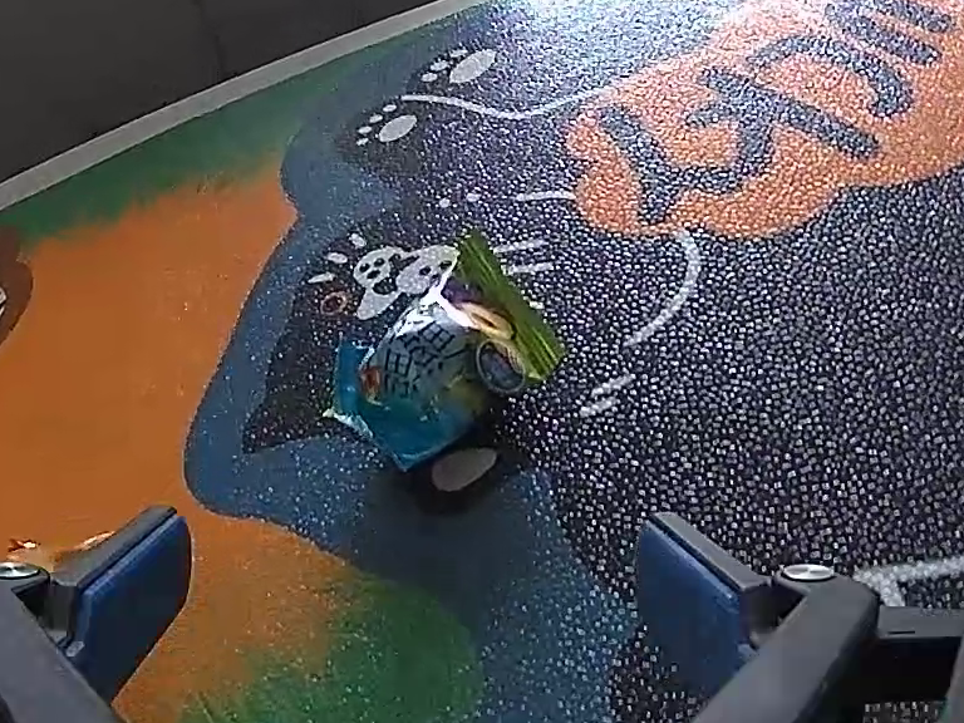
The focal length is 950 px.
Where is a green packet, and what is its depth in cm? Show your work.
Location: (472, 340)
Opposite edges: (361, 436), (521, 293)
Size in the image = sqrt((521 - 361)^2 + (436 - 293)^2) = 215 px
Physical size ≈ 5.2 cm
Distance from the camera = focal length * physical size / size in the image = 950 * 5.2 / 215 = 23.0 cm
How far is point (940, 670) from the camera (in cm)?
7.9
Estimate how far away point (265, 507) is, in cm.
24.9
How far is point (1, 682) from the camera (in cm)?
7.1
